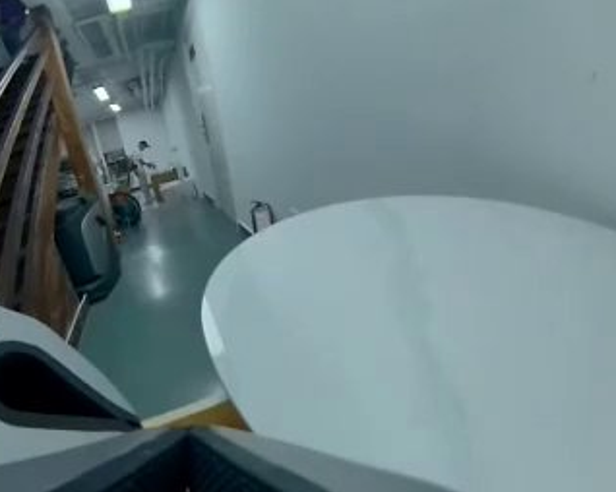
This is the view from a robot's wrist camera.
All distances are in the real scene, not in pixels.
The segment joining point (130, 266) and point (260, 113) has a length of 1.6 meters.
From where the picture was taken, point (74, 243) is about 1.4 meters away.
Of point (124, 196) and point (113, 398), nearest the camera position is point (113, 398).
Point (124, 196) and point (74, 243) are 2.0 meters apart.
